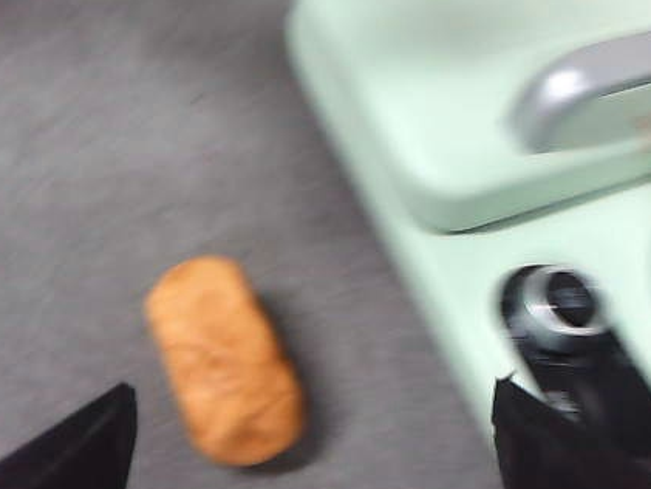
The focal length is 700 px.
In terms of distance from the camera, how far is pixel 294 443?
32.3cm

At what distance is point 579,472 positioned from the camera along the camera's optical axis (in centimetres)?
8.9

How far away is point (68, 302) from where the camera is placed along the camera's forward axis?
1.122ft

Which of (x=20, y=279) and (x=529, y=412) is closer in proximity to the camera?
(x=529, y=412)

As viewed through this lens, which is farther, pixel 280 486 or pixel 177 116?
pixel 177 116

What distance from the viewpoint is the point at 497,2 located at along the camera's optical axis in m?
0.354

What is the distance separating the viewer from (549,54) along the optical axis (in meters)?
0.337

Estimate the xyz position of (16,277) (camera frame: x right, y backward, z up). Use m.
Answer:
(-0.153, -0.345, -0.016)

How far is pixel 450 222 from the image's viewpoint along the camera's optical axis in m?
0.310

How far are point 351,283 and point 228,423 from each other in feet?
0.362

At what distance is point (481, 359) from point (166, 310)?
13.6cm

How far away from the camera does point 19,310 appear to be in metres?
0.337

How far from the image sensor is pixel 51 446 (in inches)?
3.82

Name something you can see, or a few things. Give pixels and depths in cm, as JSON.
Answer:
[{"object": "potato", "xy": [226, 358], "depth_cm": 29.3}]

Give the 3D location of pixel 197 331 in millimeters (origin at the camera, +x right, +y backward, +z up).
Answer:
(-55, -297, -37)

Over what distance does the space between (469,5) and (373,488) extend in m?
0.238

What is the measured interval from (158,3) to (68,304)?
0.216 meters

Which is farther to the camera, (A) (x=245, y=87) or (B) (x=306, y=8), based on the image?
(A) (x=245, y=87)
